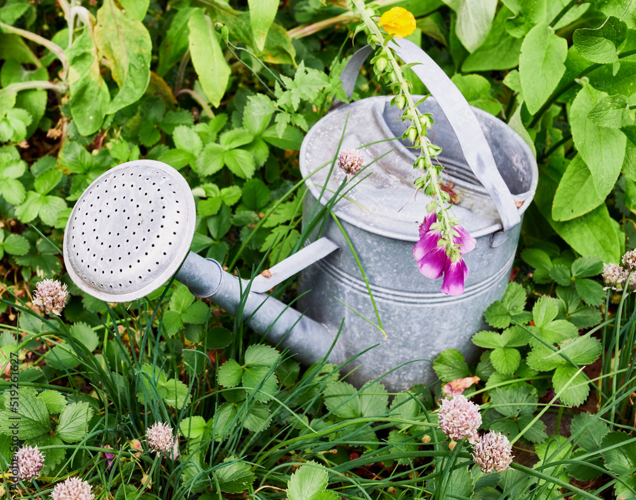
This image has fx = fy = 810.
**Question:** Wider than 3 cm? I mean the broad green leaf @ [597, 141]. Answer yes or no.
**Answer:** Yes.

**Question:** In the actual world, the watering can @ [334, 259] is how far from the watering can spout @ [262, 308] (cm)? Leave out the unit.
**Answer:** 8.9

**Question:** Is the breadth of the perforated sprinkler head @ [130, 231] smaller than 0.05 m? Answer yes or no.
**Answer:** No.

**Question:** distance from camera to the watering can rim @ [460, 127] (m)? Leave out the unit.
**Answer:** 0.691

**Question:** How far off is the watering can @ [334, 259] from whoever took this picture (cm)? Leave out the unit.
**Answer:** 80.4

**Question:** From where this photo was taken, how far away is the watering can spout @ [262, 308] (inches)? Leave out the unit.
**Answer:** 30.4

